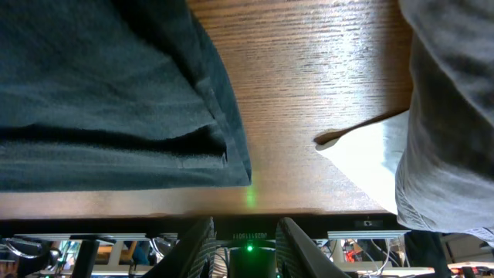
The left/right displacement of the fabric seen at (120, 122) relative to the tool tip is 6 centimeters to the left.
Along the gripper's pointing direction, the fabric seen at (120, 122) lies ahead of the fingertips by 5 centimeters.
Relative to the jaws, the side-to-side position of the grey garment seen at (444, 173) is 6 centimeters to the right.
The camera sees the grey garment seen at (444, 173) at a depth of 8 centimeters.
